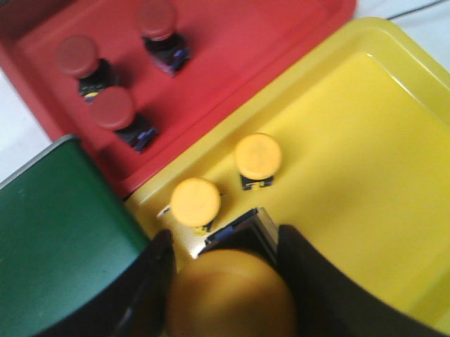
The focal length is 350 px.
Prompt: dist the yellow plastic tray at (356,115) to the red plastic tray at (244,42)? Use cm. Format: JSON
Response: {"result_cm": 14.1}

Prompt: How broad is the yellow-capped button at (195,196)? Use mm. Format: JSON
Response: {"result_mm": 38}

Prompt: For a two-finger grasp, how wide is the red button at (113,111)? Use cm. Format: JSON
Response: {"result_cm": 3.5}

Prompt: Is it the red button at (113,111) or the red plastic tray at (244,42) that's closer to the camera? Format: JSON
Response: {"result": "red button"}

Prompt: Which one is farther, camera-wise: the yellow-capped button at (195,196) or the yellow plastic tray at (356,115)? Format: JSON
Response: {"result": "yellow plastic tray"}

